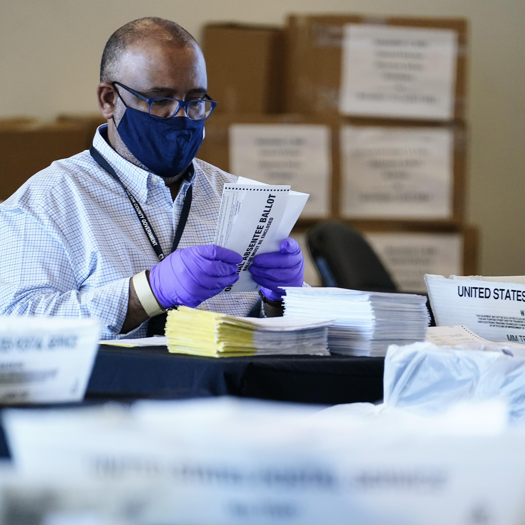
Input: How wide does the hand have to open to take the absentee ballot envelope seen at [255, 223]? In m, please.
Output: 0.10 m.
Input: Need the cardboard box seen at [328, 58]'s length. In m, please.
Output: 0.46 m.
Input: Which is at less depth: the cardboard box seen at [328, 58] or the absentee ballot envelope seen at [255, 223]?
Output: The absentee ballot envelope.
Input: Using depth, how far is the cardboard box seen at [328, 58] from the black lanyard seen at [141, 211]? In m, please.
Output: 1.37 m.
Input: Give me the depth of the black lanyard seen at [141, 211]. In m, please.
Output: 1.87 m.
